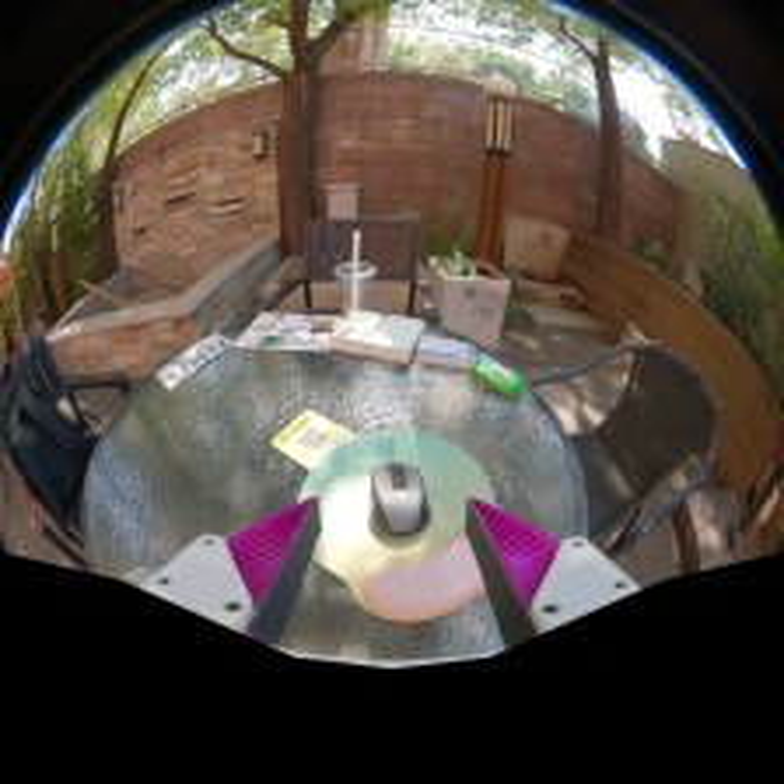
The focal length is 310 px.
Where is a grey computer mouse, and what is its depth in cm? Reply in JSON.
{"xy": [397, 495], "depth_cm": 29.9}
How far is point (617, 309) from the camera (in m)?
2.264
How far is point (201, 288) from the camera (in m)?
1.642
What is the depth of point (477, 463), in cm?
37.3
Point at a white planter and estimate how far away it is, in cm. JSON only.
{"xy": [474, 309], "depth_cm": 179.5}
